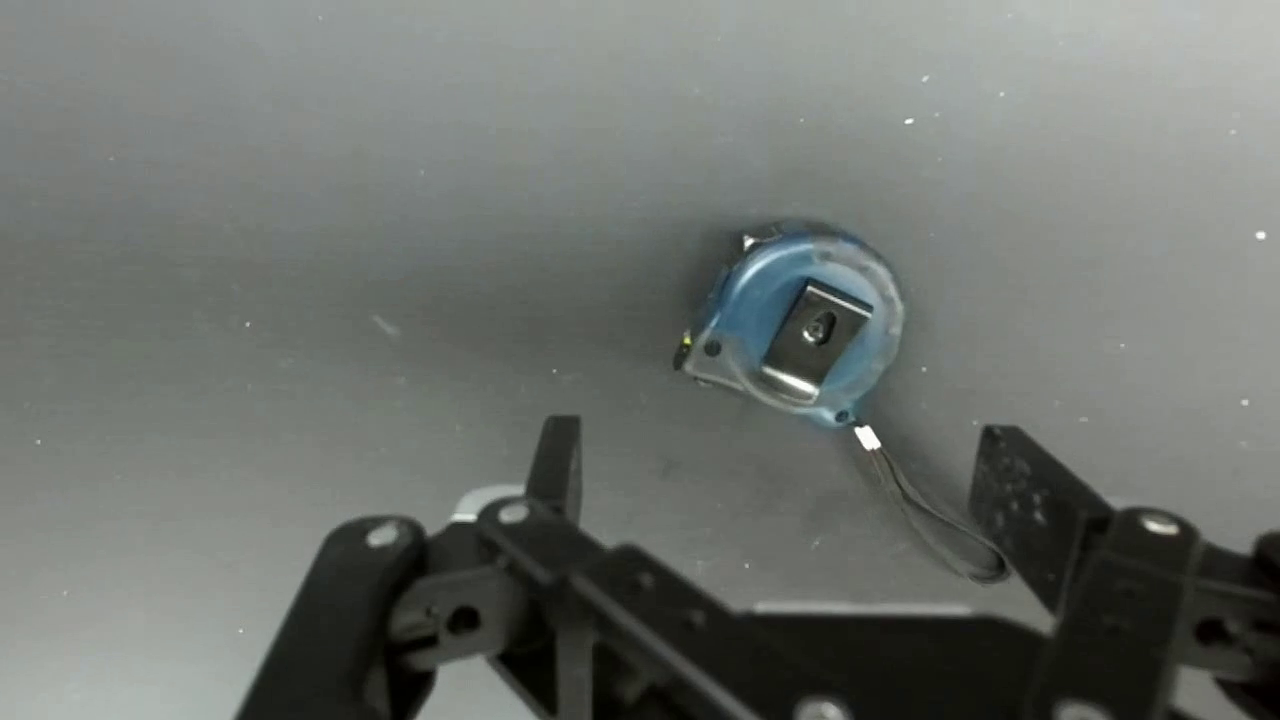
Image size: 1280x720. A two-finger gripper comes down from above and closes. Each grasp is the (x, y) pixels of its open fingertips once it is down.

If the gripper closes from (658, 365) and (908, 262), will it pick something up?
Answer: Yes

